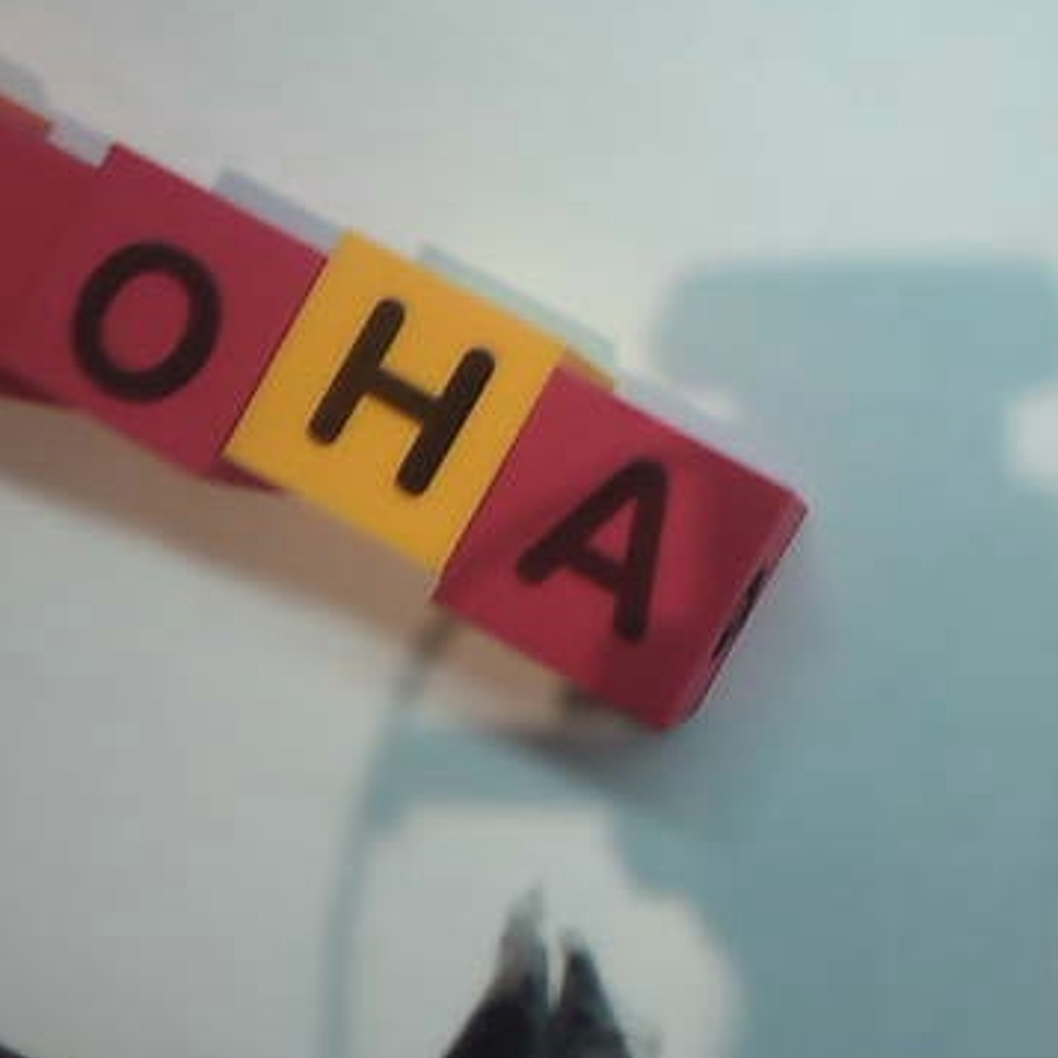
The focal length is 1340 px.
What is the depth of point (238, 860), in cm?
30.3
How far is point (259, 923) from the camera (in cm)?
30.1
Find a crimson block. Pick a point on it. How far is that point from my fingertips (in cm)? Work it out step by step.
Where the fingertips would meet: at (552, 982), depth ~ 9.6 cm
Crimson block: at (170, 291), depth ~ 25.7 cm
Forward = object depth - fingertip depth = 25.7 - 9.6 = 16.1 cm
Right of the fingertips ~ -8.8 cm
Down from the fingertips ~ -6.9 cm
Distance = sqrt(forward**2 + right**2 + down**2) = sqrt(16.1**2 + (-8.8)**2 + (-6.9)**2) = 19.6 cm
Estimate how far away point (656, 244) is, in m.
0.299
